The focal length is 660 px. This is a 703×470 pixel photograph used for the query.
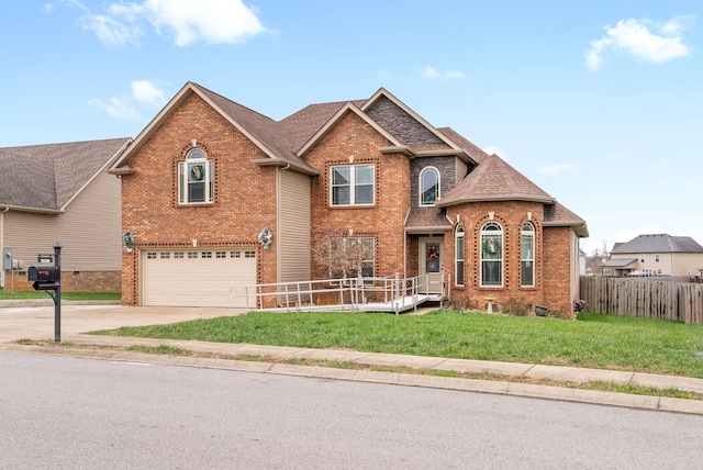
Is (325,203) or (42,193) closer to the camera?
(325,203)

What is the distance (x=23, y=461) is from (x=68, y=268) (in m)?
30.9

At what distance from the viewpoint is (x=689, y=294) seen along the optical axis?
88.1ft

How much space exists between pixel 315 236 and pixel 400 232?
133 inches

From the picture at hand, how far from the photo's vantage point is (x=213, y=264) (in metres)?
24.4

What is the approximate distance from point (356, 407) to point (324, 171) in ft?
58.8

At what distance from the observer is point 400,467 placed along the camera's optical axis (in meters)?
5.88

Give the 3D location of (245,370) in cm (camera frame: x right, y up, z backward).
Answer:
(-178, -228, -1114)

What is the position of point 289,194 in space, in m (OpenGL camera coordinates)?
(-2.25, 1.45, -24.03)

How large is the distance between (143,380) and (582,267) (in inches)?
1984

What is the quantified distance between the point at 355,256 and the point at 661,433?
55.5 ft

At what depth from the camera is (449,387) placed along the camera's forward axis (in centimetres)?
967

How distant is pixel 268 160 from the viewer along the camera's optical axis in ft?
75.0

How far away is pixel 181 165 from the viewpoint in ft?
80.8

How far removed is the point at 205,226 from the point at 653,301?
19.0 meters

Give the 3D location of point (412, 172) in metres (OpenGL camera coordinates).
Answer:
(2.37, 2.41, -25.77)

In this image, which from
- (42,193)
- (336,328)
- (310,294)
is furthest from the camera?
(42,193)

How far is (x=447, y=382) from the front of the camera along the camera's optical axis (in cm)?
979

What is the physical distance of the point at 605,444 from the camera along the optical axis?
6707 millimetres

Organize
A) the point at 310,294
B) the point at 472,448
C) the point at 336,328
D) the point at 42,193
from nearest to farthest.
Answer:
the point at 472,448, the point at 336,328, the point at 310,294, the point at 42,193

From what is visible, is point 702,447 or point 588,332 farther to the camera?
point 588,332

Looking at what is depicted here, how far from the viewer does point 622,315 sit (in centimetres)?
2912

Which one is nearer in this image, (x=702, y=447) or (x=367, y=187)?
(x=702, y=447)
